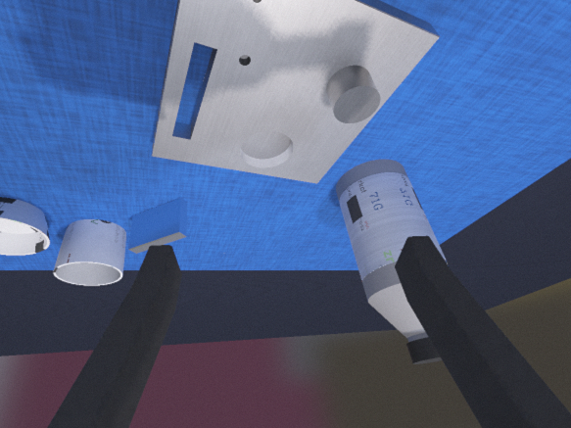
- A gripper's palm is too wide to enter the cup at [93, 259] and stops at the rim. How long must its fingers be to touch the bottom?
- approx. 42 millimeters
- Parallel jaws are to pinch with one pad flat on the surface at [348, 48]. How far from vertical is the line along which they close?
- approx. 0 degrees
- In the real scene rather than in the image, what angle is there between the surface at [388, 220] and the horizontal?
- approx. 90 degrees
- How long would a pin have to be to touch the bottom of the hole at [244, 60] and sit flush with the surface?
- approx. 7 millimeters
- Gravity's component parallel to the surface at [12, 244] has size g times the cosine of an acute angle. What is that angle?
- approx. 19 degrees
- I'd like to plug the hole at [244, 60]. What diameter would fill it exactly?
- approx. 6 millimeters
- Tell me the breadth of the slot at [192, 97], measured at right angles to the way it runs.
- approx. 12 millimeters
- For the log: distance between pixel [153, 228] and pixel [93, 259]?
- approx. 58 millimeters
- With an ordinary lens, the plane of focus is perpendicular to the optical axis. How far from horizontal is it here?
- approx. 59 degrees
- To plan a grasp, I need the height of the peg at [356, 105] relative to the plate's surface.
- approx. 19 millimeters
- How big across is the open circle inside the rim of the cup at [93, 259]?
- approx. 54 millimeters
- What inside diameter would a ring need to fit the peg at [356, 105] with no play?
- approx. 27 millimeters
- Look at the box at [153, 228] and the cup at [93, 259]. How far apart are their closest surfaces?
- approx. 22 millimeters
